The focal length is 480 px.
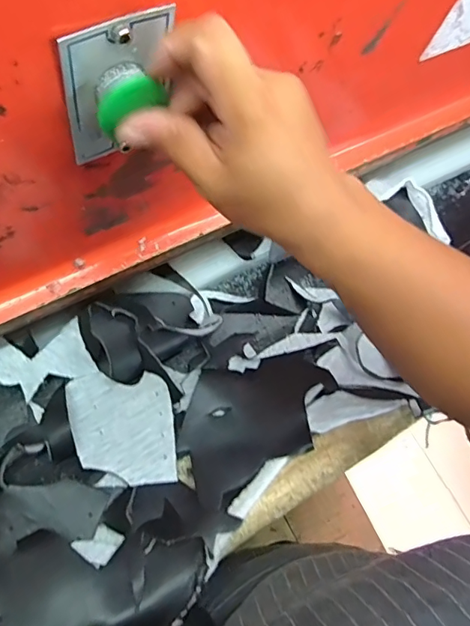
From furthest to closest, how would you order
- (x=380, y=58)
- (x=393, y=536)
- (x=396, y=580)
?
(x=393, y=536) > (x=380, y=58) > (x=396, y=580)

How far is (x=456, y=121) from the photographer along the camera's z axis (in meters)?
0.547

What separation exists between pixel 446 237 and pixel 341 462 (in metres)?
0.294

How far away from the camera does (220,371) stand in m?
0.490

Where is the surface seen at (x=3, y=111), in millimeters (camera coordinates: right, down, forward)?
(-113, -98, 226)

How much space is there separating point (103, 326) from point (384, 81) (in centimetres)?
43.8

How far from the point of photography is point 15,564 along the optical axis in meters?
0.351

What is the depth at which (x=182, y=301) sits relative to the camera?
0.483 meters

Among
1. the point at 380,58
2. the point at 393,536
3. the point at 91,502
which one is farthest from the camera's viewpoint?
the point at 393,536

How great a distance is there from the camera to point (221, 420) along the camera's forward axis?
1.493 ft

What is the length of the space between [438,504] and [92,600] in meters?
1.645

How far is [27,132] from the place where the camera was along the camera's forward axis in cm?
24.7

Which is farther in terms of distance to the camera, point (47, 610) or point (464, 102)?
point (464, 102)

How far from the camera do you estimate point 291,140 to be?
0.232m

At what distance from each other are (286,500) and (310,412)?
0.273 ft

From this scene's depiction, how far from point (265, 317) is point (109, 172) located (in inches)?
10.19

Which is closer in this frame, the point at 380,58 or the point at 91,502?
the point at 91,502

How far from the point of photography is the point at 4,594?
1.117 ft

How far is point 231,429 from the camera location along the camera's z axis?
1.477 ft

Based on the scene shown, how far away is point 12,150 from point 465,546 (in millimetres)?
324

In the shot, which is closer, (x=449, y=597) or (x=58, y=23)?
(x=58, y=23)

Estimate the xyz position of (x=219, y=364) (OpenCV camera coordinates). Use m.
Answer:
(-0.017, 0.052, 0.494)

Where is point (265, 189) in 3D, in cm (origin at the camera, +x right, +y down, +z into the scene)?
(1.5, -6.2, 24.0)
